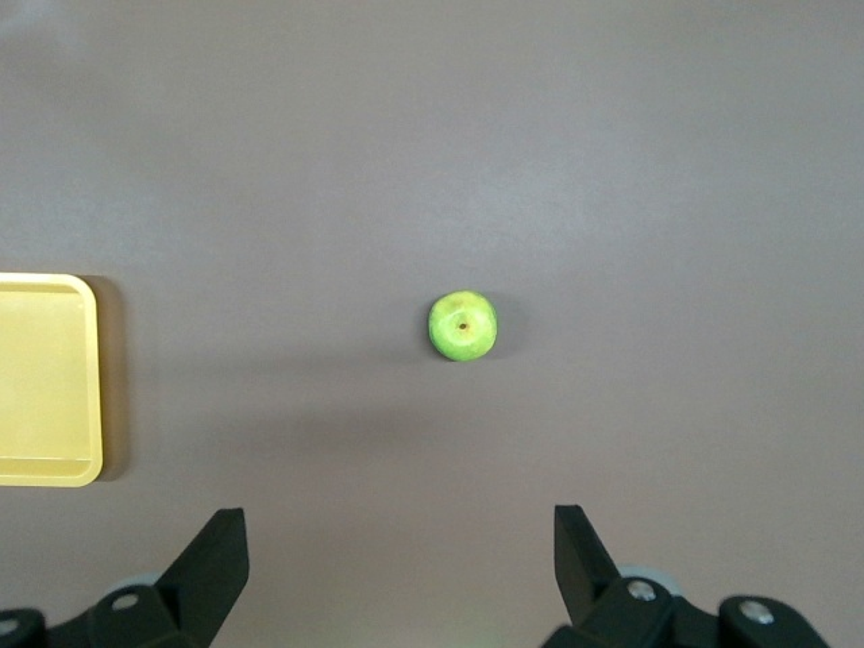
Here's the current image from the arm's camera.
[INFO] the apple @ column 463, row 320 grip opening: 7.5 centimeters
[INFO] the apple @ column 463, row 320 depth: 57.9 centimeters
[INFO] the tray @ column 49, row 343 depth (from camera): 64.9 centimeters
